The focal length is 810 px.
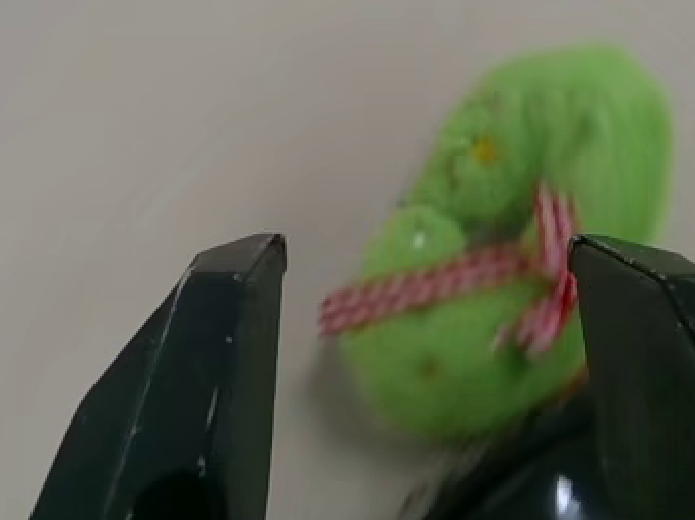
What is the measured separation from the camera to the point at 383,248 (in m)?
0.157

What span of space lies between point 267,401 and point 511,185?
81mm

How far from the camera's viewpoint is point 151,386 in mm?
70

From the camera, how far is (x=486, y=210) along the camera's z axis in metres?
0.154

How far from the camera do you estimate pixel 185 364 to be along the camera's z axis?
71 mm

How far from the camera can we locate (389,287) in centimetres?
15.0

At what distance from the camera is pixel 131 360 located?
0.238ft

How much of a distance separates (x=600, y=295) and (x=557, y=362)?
0.149ft

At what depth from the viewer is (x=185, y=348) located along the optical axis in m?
0.072

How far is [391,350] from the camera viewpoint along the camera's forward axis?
0.477 feet

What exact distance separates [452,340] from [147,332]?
77 mm

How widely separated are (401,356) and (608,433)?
5.8cm

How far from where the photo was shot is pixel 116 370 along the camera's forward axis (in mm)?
72

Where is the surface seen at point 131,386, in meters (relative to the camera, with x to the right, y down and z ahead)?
(-0.018, 0.011, 0.070)

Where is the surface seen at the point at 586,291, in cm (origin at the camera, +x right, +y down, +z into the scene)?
(3.0, 0.4, 10.2)

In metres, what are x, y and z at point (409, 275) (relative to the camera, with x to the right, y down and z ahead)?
(0.012, 0.003, 0.150)

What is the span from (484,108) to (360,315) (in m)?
0.049
